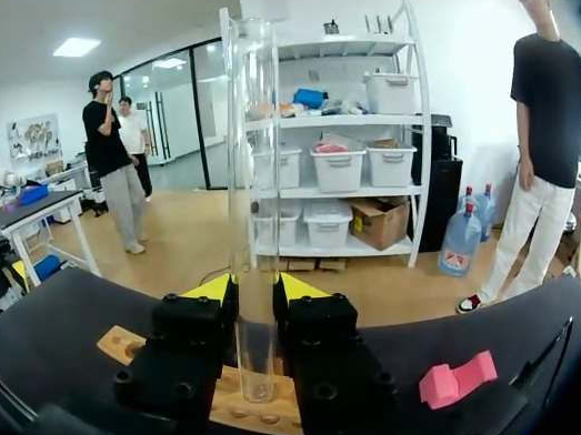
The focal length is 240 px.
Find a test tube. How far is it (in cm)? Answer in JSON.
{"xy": [250, 60], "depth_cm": 9.1}
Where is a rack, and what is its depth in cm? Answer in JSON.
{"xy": [334, 46], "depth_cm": 120.4}
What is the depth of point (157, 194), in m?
3.610
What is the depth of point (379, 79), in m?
1.058
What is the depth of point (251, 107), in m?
0.093
